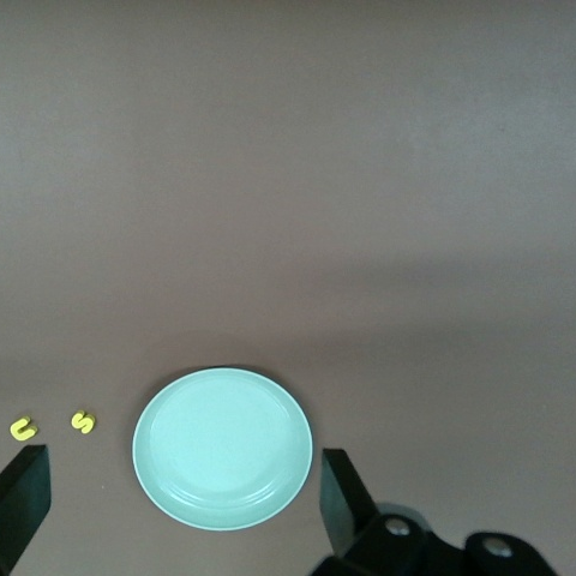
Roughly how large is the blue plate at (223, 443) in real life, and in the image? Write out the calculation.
True size ≈ 19.7 cm
Edge pixels: (132, 448), (311, 448)
Size in pixels = 311 − 132 = 179 px
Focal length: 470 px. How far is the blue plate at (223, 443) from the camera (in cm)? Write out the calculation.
Distance from the camera = focal length × true size / size in pixels = 470 × 19.7 / 179 = 51.7 cm
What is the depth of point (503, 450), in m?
0.537
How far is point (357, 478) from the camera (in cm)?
12.5
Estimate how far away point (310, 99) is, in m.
0.457
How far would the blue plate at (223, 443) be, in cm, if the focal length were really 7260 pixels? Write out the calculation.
Distance from the camera = focal length × true size / size in pixels = 7260 × 19.7 / 179 = 799.0 cm
